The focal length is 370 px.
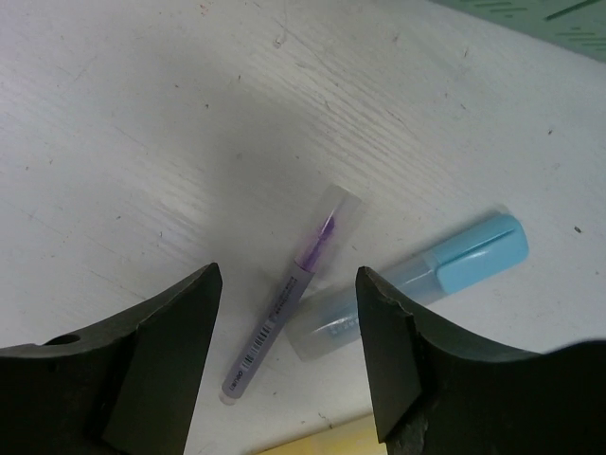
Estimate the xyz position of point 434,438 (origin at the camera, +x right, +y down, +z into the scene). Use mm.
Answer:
(24, 38, 68)

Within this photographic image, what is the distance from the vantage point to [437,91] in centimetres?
15.6

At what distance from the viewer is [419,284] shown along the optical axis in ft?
0.547

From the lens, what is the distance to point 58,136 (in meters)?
0.150

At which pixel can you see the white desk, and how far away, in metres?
(142, 95), 0.148 metres

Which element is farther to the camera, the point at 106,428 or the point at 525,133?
the point at 525,133

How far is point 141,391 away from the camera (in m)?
0.078

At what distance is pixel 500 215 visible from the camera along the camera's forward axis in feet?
0.550

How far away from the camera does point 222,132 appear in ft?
0.507

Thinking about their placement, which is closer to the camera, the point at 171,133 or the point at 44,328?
the point at 171,133

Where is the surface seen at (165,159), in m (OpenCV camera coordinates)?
(-0.058, -0.031, 0.156)

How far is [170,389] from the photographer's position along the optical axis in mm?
95

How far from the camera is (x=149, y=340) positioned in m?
0.081

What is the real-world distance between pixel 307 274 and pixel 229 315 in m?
0.044

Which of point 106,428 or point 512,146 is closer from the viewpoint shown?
point 106,428

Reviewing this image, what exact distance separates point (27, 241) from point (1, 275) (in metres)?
0.022

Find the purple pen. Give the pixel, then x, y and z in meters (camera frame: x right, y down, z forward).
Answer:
[284, 301], at (-0.009, 0.032, 0.172)

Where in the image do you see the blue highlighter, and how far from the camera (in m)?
(417, 284), 0.167 m

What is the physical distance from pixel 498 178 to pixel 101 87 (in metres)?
0.174
